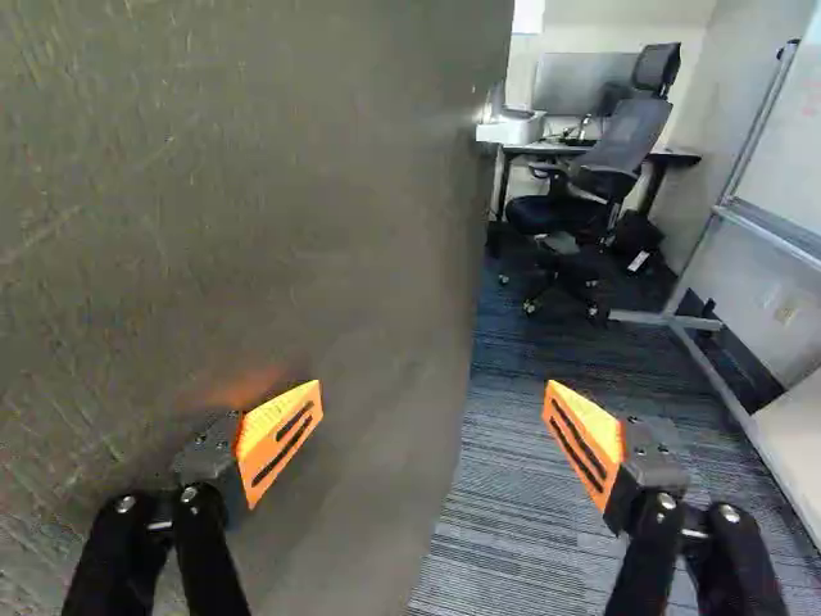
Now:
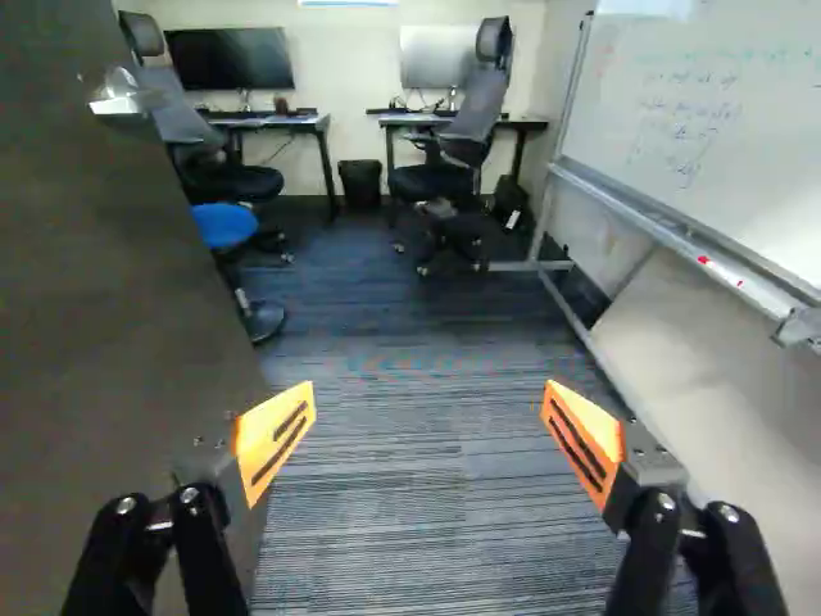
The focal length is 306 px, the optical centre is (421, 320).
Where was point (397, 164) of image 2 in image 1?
[509, 193]
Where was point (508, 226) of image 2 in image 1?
[631, 268]
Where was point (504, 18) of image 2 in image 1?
[674, 45]
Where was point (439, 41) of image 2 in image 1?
[579, 69]
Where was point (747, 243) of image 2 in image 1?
out of view
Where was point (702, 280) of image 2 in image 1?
out of view
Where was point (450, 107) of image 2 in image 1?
[580, 136]
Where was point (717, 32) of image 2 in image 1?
out of view
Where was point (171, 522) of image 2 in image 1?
on the gripper
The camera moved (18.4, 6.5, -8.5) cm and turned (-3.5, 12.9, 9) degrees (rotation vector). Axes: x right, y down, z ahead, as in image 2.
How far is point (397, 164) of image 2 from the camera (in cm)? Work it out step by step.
Same point in image 1: (509, 193)
Lens distortion: small
With the camera's turn undone = (509, 193) rotated by (3.5, -12.9, -9) degrees = (417, 168)
Shift in x = 417 - 397 = 20 px
Pixels from centre = 417 - 421 = -4 px
Depth = (focal length · move right - pixels from centre · move ahead) / shift = (306 · 18.4 - (-4) · (-8.5)) / 20 = (5630.4 - 34) / 20 = 5596.4 / 20 = 279.8 cm
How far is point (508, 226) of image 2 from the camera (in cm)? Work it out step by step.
Same point in image 1: (631, 268)
Lens distortion: small
With the camera's turn undone = (631, 268) rotated by (3.5, -12.9, -9) degrees = (534, 231)
Shift in x = 534 - 508 = 26 px
Pixels from centre = 534 - 421 = 113 px
Depth = (focal length · move right - pixels from centre · move ahead) / shift = (306 · 18.4 - 113 · (-8.5)) / 26 = (5630.4 - (-960.5)) / 26 = 6590.9 / 26 = 253.5 cm
